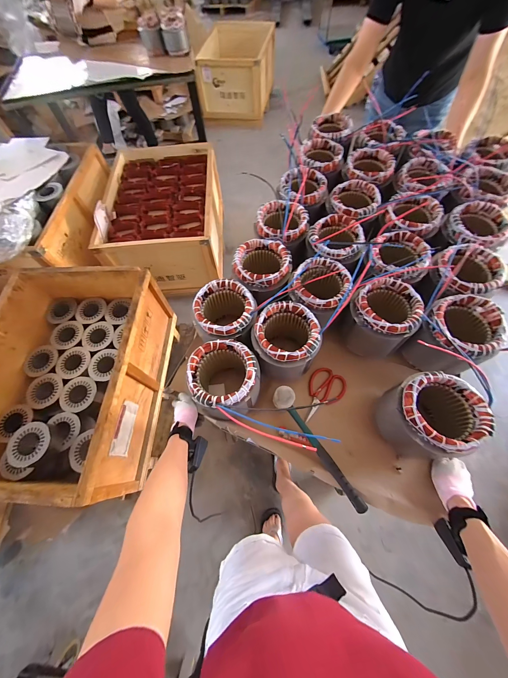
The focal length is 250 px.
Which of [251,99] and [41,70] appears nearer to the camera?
[41,70]

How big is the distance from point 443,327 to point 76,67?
2477 mm

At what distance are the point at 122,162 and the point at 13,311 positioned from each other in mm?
1121

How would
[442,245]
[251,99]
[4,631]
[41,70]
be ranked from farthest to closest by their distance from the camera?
1. [251,99]
2. [41,70]
3. [4,631]
4. [442,245]

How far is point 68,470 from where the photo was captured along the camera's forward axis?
0.952 m

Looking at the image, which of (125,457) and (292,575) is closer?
(292,575)

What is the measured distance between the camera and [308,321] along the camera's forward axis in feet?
1.836

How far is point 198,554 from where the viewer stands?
3.515 feet

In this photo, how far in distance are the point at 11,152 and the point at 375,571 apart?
9.057 feet

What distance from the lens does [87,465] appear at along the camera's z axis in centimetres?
74.0

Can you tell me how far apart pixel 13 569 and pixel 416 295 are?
6.127ft

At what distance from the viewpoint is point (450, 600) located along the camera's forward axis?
0.994 m

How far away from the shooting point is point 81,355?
1095 millimetres

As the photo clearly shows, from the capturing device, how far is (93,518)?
117.6cm

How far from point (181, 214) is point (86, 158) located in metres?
0.600

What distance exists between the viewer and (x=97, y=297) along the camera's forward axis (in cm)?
123.0

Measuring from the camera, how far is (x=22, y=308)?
1076 mm

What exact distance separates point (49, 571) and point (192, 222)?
1.758 m

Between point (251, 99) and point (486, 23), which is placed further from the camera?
point (251, 99)

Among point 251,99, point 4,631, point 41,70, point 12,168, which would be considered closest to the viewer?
point 4,631

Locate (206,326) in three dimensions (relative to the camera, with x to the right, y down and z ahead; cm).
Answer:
(-10.6, -2.8, 55.7)

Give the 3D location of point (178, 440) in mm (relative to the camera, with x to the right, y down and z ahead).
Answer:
(-145, 195, 484)

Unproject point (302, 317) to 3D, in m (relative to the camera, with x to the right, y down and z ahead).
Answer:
(0.111, -0.049, 0.577)
